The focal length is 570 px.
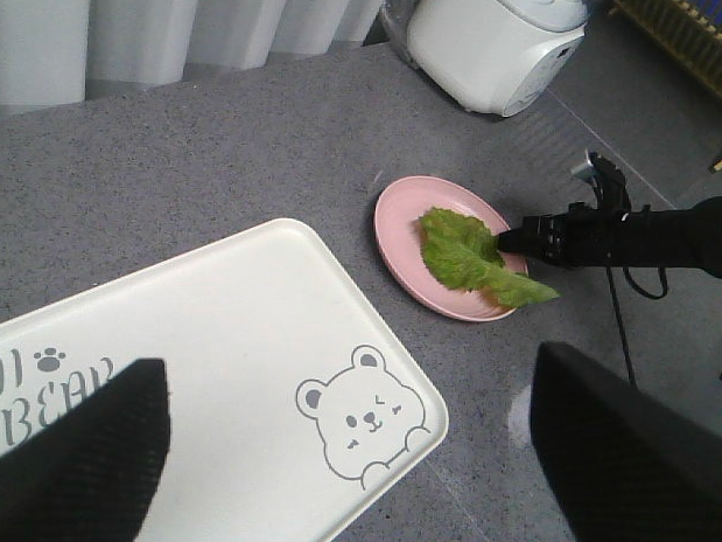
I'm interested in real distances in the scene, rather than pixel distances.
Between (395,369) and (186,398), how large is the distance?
195mm

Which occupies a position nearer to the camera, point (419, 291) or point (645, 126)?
point (419, 291)

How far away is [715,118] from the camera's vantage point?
46.98 inches

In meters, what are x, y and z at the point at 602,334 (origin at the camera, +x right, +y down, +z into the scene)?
(0.290, 0.076, 0.707)

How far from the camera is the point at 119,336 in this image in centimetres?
46.1

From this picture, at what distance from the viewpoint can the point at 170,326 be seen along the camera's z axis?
1.584 ft

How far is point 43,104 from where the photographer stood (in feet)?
1.83

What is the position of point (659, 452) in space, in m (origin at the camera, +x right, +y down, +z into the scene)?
(0.040, 0.024, 0.079)

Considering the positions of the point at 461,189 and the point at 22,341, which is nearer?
the point at 22,341

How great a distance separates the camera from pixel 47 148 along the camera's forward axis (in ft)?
1.77

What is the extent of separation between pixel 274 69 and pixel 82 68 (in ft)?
0.88

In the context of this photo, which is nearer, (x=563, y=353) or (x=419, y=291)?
(x=563, y=353)

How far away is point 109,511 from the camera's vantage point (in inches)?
3.67

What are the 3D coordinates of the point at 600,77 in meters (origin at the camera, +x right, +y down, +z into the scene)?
(0.462, -0.374, 1.113)

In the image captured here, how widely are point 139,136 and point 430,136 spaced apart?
391mm

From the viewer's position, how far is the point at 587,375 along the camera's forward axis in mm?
102

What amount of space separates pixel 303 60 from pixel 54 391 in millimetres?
548

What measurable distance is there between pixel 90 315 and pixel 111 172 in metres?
0.16

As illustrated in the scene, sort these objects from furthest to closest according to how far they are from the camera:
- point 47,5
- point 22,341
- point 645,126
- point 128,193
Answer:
point 645,126 > point 128,193 > point 47,5 > point 22,341

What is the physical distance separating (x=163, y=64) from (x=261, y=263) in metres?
0.26

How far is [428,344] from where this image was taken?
1.932ft

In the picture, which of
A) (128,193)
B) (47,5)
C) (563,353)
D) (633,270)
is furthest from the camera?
(633,270)

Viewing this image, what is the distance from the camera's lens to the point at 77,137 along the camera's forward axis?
561mm
